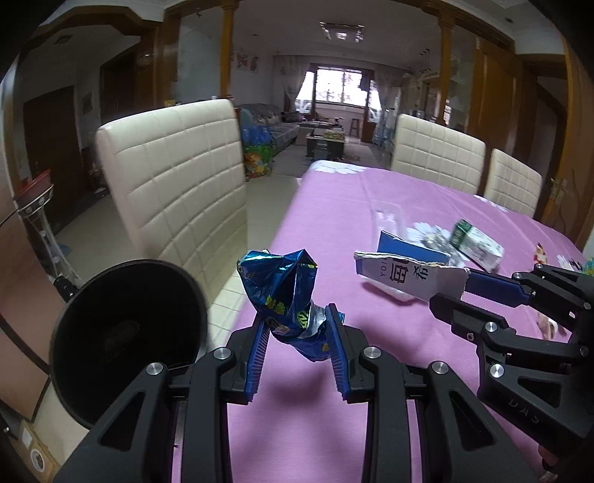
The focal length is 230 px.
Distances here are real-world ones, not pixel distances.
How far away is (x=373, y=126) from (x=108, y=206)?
5.671m

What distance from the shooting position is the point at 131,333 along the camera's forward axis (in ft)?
0.860

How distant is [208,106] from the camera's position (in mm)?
424

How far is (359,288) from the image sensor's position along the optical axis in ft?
0.825

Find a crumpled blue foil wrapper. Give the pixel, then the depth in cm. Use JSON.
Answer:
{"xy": [286, 285], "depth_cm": 10.2}

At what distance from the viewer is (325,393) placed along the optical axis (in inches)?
6.15

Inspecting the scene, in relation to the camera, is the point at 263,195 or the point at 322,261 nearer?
the point at 322,261

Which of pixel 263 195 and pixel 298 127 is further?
pixel 298 127

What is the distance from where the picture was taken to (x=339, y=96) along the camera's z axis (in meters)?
4.607

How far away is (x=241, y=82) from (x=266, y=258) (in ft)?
15.122

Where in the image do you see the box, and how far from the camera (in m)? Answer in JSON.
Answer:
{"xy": [408, 275], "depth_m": 0.141}

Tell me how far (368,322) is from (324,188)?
13.42 inches

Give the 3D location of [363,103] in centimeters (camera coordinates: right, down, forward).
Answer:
(163.7, -369.9, 459.3)

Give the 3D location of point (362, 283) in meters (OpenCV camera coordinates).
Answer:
(0.076, 0.036, 0.258)

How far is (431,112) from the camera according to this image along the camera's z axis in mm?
2920

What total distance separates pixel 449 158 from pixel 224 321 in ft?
3.151

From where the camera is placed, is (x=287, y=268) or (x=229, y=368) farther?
(x=287, y=268)

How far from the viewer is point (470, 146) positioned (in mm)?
633

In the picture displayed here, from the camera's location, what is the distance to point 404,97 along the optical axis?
3.827 meters
